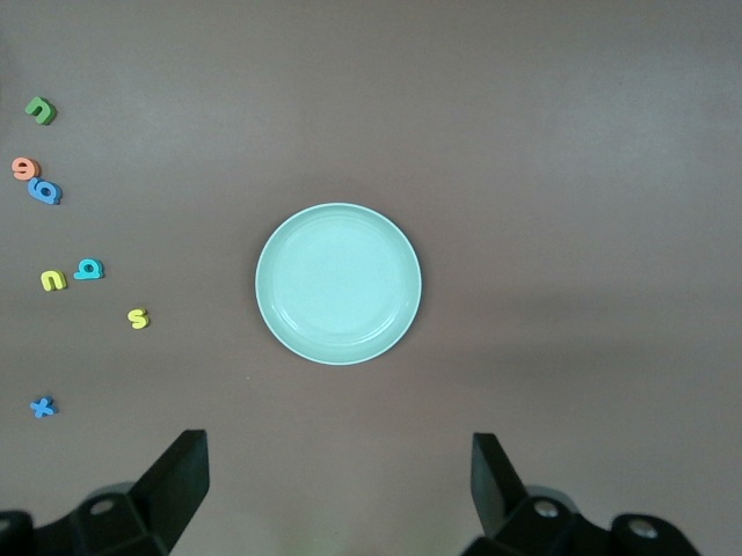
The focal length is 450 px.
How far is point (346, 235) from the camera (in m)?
0.544
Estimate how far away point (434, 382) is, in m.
0.592
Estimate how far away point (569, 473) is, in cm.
62.2
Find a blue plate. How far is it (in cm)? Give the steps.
Pixel: (339, 280)
Edge pixels: (256, 283), (421, 283)
Size in the image = 421 - 256 = 165 px
Physical size: about 19.8 cm
Distance = focal length * physical size / size in the image = 450 * 19.8 / 165 = 54.0 cm
